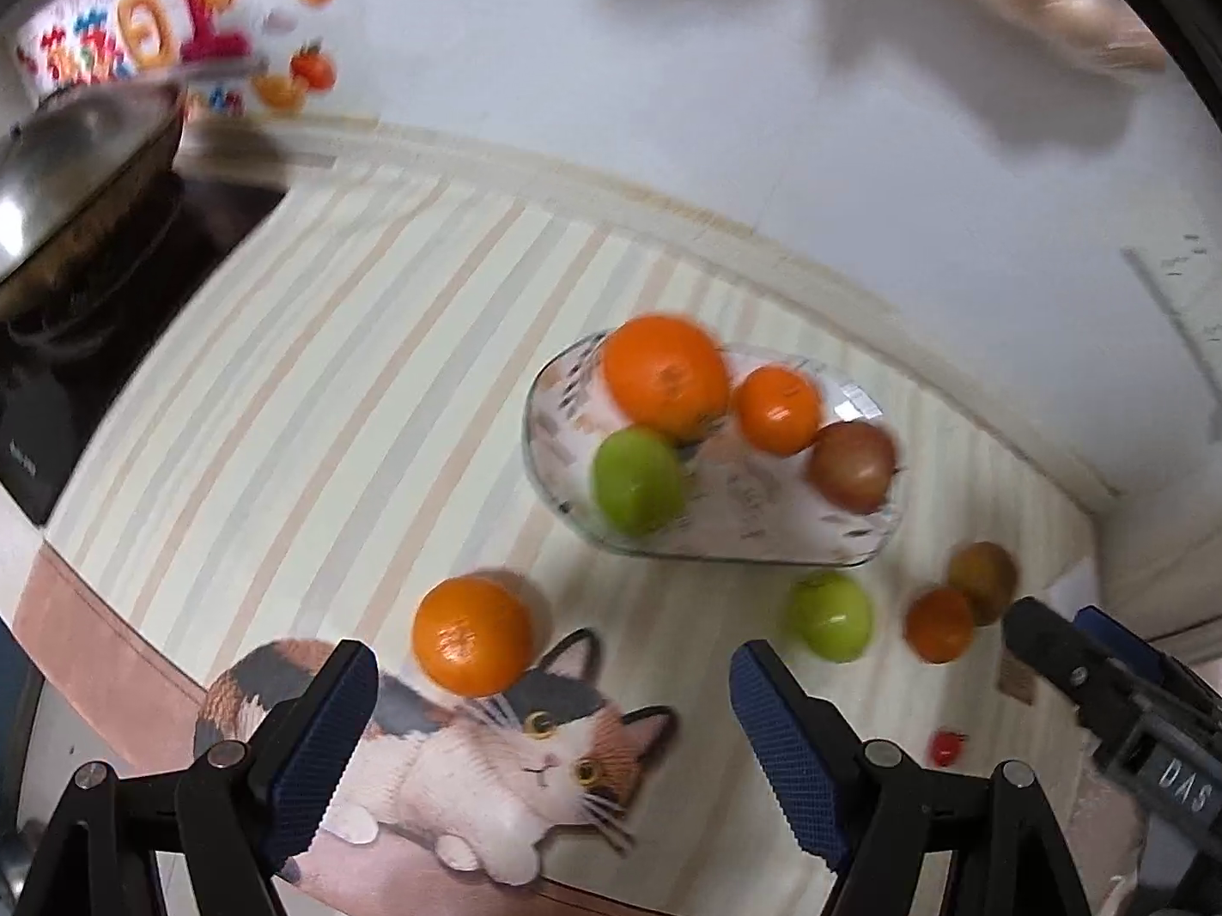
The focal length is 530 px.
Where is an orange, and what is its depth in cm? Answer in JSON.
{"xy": [472, 633], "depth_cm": 25.2}
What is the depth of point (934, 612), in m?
0.281
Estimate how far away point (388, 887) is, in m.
0.238
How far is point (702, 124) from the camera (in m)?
0.305
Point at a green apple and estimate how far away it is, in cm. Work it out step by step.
Position in the image: (635, 470)
Edge pixels: (615, 431), (658, 527)
Apparent span = sqrt((658 - 615)**2 + (527 - 431)**2) = 105 px
Actual span ~ 5.8 cm
Depth = focal length * actual span / apparent span = 530 * 5.8 / 105 = 29.3 cm
